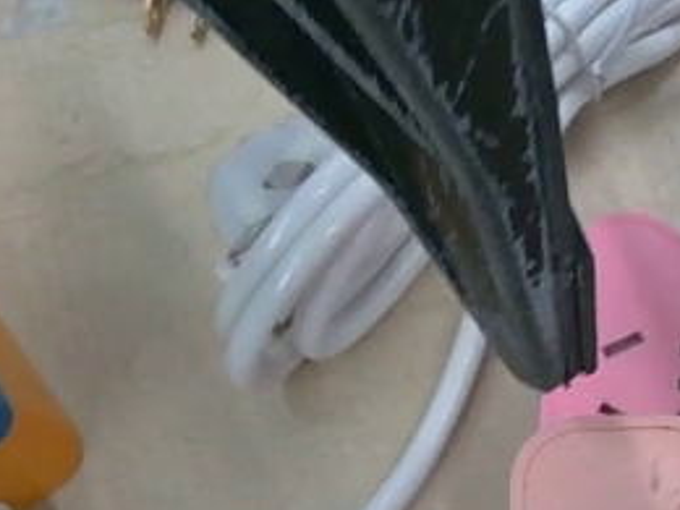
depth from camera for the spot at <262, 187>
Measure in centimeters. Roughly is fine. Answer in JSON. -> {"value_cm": 25}
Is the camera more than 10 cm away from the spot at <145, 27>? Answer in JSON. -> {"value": true}
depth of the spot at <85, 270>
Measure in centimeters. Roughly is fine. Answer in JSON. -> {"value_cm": 29}
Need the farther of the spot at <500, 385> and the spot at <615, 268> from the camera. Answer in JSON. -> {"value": "spot at <500, 385>"}
